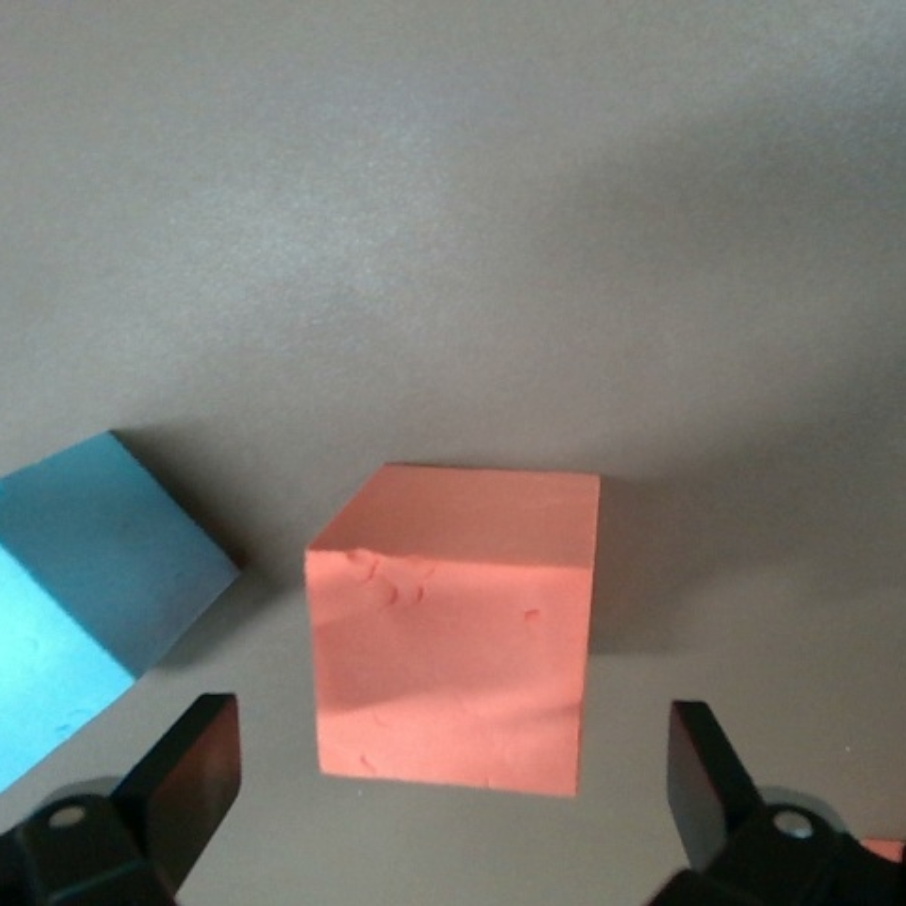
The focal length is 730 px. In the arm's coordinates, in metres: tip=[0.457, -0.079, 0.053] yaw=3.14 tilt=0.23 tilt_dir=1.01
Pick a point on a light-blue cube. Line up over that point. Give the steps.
Light-blue cube: at (42, 610)
Going straight down, the gripper lands at: (455, 734)
Error right in the image ≈ -0.097 m
Error up in the image ≈ 0.026 m
Image right, in the arm's axes = (cos(yaw), sin(yaw)) = (cos(3.14), sin(3.14)) = (-1.000, 0.002)
Image up, in the arm's axes = (-sin(yaw), cos(yaw)) = (-0.002, -1.000)
Move = error right × image right + error up × image up = -0.097 × (-1.000, 0.002) + 0.026 × (-0.002, -1.000) = (0.097, -0.026) m
Goal = tip + move = (0.457, -0.079) + (0.097, -0.026) = (0.554, -0.105) m
Distance to move = √(0.097² + (-0.026)²) = 0.100 m
Already lined up (within 0.02 m)? 0.100 ≥ 0.02, so no
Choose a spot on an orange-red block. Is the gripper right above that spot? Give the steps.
Orange-red block: at (455, 633)
Going straight down, the gripper lands at: (455, 734)
Error right in the image ≈ 0.002 m
Error up in the image ≈ 0.026 m
Image right, in the arm's axes = (cos(yaw), sin(yaw)) = (cos(3.14), sin(3.14)) = (-1.000, 0.002)
Image up, in the arm's axes = (-sin(yaw), cos(yaw)) = (-0.002, -1.000)
Move = error right × image right + error up × image up = 0.002 × (-1.000, 0.002) + 0.026 × (-0.002, -1.000) = (-0.002, -0.026) m
Goal = tip + move = (0.457, -0.079) + (-0.002, -0.026) = (0.455, -0.105) m
Distance to move = √((-0.002)² + (-0.026)²) = 0.026 m
Lined up (within 0.02 m)? 0.026 ≥ 0.02, so no
